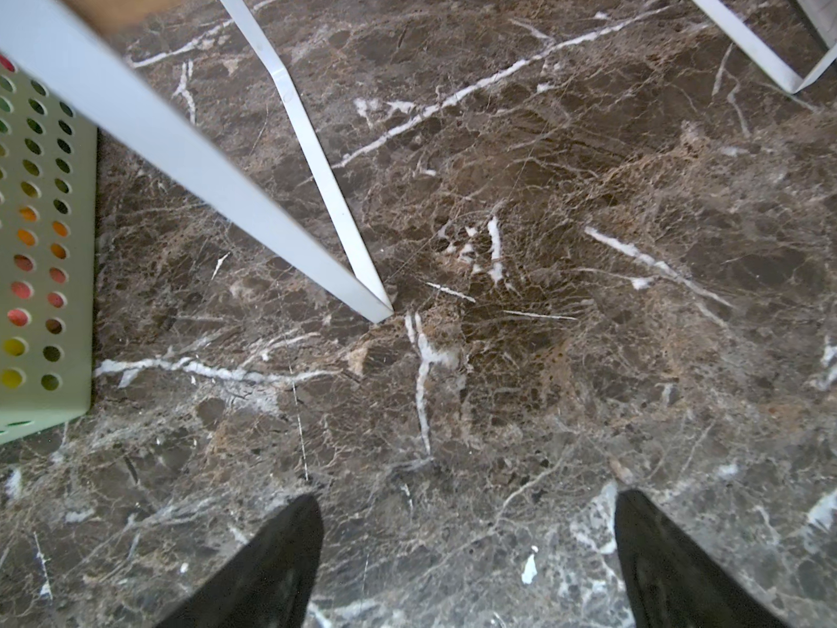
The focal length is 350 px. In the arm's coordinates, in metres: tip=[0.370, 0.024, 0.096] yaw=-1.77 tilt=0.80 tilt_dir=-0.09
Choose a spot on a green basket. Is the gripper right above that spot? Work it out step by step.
Green basket: at (53, 223)
Spot straight below the gripper: (484, 477)
Offset right in the image ~ -0.251 m
Offset up in the image ~ 0.131 m
Image right, in the arm's axes = (cos(yaw), sin(yaw)) = (cos(-1.77), sin(-1.77)) = (-0.198, -0.980)
Image up, in the arm's axes = (-sin(yaw), cos(yaw)) = (0.980, -0.198)
Move = offset right * image right + offset up * image up = -0.251 * (-0.198, -0.980) + 0.131 * (0.980, -0.198) = (0.178, 0.220) m
Target = tip + move = (0.370, 0.024) + (0.178, 0.220) = (0.548, 0.244) m
Distance to move = sqrt(0.178**2 + 0.220**2) = 0.283 m
Lined up (within 0.02 m)? 0.283 >= 0.02, so no
